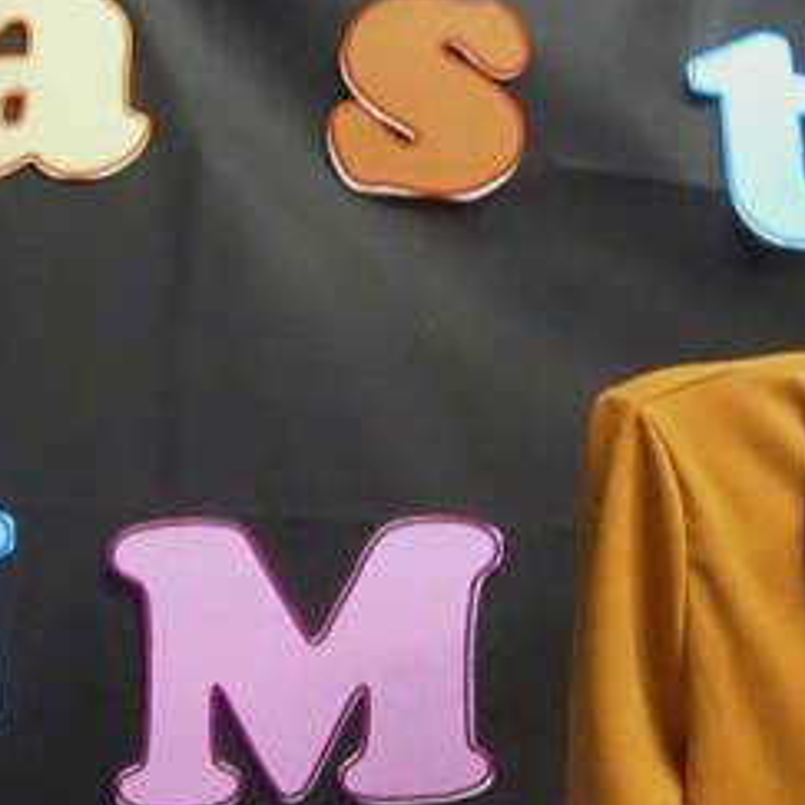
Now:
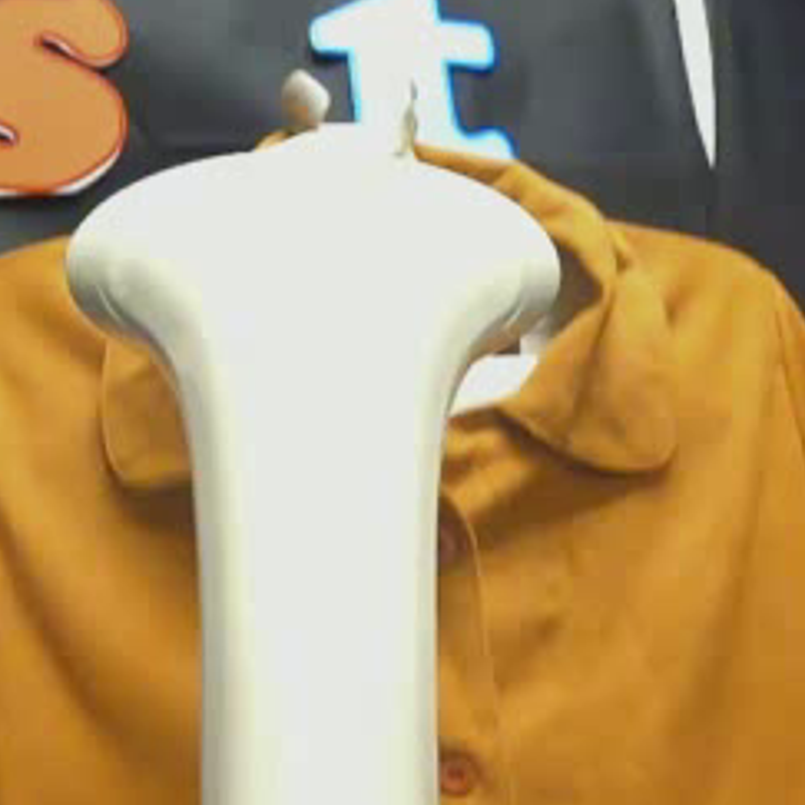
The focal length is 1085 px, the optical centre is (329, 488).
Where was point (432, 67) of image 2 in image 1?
[788, 119]
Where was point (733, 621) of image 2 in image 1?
out of view
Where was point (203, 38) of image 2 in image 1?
[592, 62]
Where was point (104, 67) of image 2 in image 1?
[505, 81]
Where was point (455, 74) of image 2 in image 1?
out of view
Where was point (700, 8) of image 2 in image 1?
out of view
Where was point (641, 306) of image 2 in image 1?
out of view
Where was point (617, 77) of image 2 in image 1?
out of view
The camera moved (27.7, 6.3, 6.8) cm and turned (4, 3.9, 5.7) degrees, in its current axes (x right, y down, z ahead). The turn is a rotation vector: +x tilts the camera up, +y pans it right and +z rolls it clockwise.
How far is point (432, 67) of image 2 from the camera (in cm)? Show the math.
In image 1: (788, 119)
Lens distortion: too large to triangulate
Depth: about 107.5 cm
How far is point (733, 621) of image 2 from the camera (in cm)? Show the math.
In image 1: out of view, so can't triangulate
Depth: about 42.9 cm
